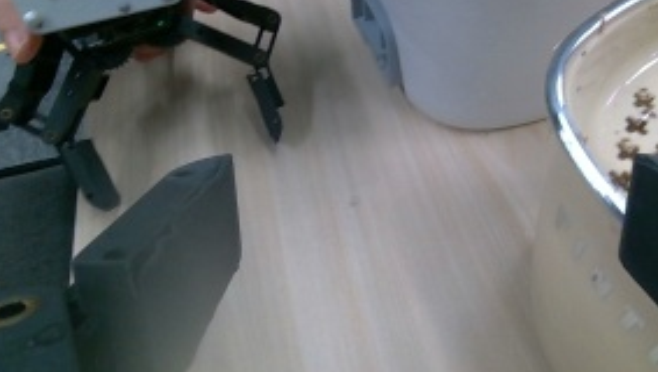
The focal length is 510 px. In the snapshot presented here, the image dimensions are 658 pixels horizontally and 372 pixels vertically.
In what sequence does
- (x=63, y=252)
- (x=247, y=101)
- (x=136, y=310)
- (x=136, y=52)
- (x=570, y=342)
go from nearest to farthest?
(x=136, y=310) → (x=570, y=342) → (x=136, y=52) → (x=247, y=101) → (x=63, y=252)

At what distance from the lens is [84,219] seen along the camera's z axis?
0.295 meters

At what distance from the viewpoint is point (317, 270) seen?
254 millimetres

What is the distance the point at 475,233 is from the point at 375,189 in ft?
0.190

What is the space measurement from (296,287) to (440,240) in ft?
0.243

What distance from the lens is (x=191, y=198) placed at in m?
0.084

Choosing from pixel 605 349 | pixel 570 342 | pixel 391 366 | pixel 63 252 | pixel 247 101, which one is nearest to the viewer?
pixel 605 349

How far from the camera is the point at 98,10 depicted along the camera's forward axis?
0.746 ft

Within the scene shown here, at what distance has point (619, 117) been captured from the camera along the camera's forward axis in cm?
14.9

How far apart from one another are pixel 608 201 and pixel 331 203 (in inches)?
7.32

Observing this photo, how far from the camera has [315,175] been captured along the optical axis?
0.284 m

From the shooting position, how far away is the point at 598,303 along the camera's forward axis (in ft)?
0.451

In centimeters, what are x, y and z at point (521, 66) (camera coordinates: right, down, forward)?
(9.3, -5.8, 23.3)

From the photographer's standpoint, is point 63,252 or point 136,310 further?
point 63,252

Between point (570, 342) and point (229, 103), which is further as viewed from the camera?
point (229, 103)

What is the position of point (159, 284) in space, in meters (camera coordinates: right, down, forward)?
(-0.023, 0.013, 0.073)

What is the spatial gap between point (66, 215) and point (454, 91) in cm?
28.9

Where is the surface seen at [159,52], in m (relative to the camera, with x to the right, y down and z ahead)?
(-0.098, -0.078, 0.301)

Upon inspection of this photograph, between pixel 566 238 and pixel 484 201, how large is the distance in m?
0.113

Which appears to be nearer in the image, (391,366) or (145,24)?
(391,366)

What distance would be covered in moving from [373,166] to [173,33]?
0.414ft

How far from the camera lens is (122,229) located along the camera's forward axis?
2.99 inches

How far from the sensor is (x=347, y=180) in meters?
0.279
